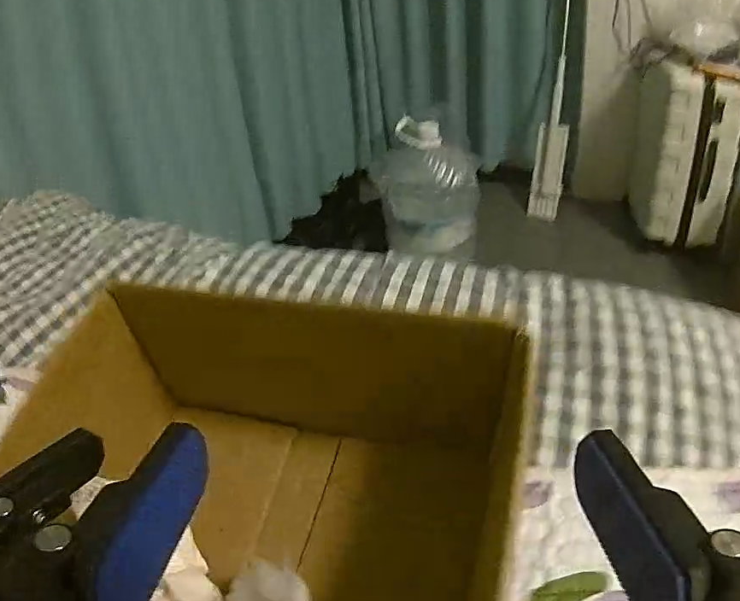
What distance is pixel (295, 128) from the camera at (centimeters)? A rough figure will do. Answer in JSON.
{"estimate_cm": 167}
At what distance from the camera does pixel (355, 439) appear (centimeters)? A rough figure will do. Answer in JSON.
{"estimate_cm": 30}
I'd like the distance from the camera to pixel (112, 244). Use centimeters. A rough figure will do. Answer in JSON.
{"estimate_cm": 53}
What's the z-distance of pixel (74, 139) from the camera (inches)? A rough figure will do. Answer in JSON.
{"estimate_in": 35}
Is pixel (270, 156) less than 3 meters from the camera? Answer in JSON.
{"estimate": true}
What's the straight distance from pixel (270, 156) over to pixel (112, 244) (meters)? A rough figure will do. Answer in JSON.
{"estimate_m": 1.10}
